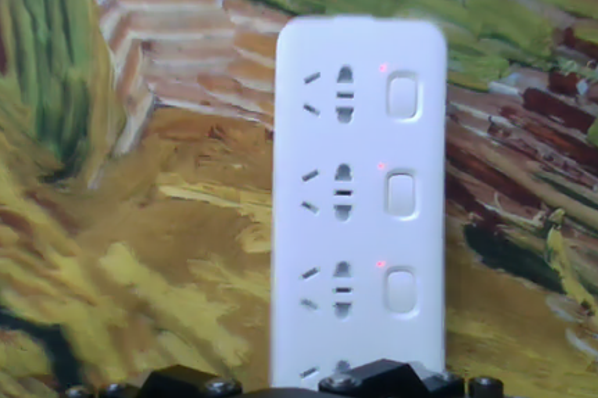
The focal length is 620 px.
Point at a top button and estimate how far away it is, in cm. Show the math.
Position in the image: (403, 83)
Edge pixels: (402, 75), (402, 117)
Apparent span = 117 - 75 = 42 px
Physical span: about 1.8 cm
Distance = focal length * physical span / apparent span = 620 * 1.8 / 42 = 26.6 cm
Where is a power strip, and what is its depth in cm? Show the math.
Position in the image: (360, 63)
Edge pixels: (273, 202), (442, 203)
Apparent span = sqrt((442 - 273)^2 + (203 - 202)^2) = 169 px
Physical span: about 7.3 cm
Distance = focal length * physical span / apparent span = 620 * 7.3 / 169 = 26.8 cm
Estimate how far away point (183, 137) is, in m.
0.294
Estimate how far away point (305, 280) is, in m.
0.269
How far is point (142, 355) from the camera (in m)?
0.291
